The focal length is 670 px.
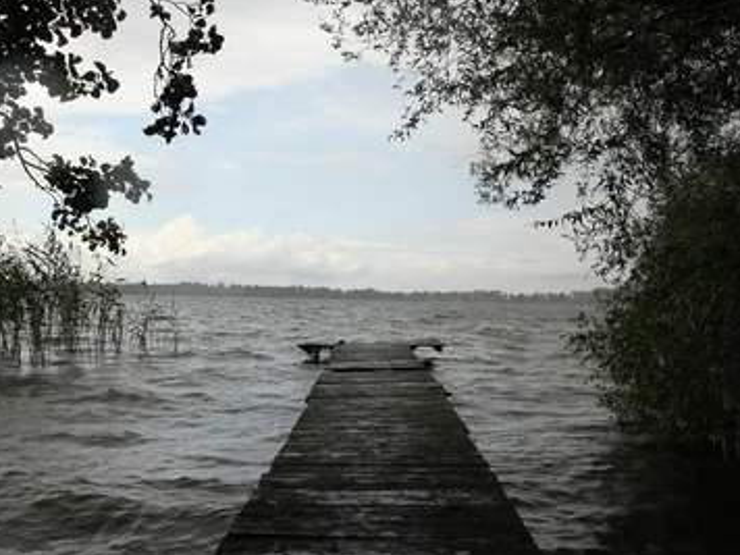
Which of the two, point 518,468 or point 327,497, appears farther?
point 518,468

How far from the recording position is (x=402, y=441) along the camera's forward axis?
744 centimetres

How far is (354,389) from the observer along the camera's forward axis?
11560 mm

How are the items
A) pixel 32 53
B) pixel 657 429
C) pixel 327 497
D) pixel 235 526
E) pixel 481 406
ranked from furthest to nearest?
pixel 481 406, pixel 657 429, pixel 327 497, pixel 235 526, pixel 32 53

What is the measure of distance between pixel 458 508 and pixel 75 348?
18.3 metres

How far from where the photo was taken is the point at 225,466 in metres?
9.15

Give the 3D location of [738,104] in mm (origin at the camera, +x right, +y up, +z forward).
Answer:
(3751, 1744, 6811)

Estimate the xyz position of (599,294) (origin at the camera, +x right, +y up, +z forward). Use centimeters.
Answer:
(304, -23, 879)

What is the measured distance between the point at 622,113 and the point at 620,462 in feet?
16.2

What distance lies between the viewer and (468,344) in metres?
33.5

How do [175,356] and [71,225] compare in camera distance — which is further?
[175,356]

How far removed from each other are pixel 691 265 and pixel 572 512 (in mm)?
3135

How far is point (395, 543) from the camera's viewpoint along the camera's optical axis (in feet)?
14.3

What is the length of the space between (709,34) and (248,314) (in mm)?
66143

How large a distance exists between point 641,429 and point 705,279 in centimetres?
533

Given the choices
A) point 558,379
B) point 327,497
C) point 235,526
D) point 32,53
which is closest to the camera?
point 32,53

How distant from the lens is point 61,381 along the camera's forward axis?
51.1 ft

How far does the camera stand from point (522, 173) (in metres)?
7.86

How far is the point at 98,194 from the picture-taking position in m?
3.71

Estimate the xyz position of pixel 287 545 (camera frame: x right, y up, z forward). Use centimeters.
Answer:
(-53, -173, 428)

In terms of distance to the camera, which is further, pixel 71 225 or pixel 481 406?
pixel 481 406

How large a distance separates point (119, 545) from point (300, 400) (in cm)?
889

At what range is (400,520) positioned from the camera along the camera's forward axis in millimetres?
4794
